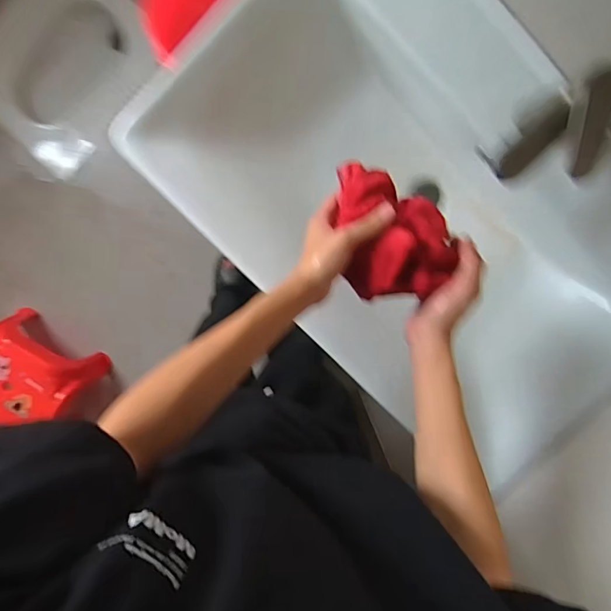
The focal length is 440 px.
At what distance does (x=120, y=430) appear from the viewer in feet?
1.21

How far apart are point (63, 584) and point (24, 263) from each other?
5.127ft

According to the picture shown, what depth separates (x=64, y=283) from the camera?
4.973 feet

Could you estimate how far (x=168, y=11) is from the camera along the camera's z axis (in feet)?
3.09

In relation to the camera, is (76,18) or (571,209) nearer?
(571,209)

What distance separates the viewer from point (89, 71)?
55.19 inches

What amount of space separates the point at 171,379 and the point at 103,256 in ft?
4.19

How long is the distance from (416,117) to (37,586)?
0.72 meters

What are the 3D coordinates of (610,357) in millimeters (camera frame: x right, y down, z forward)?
(484, 83, 692)

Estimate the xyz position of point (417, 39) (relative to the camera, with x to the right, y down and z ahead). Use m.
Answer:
(0.161, -0.382, 0.626)

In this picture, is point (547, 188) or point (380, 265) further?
point (547, 188)

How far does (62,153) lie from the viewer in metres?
1.43

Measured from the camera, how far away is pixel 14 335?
129.3 centimetres

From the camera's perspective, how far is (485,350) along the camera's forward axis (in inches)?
30.32

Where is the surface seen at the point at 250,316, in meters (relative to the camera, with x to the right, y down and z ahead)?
(-0.056, 0.011, 0.447)

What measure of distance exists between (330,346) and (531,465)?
383mm

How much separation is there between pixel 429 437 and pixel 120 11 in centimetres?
151.1

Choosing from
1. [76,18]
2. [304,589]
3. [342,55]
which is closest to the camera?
[304,589]

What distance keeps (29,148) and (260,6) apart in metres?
1.19

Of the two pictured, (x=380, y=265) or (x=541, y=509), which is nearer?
(x=380, y=265)

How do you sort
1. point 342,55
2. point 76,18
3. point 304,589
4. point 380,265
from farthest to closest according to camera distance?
point 76,18 > point 342,55 > point 380,265 > point 304,589

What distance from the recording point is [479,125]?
2.154 feet

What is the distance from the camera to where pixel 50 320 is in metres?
1.53
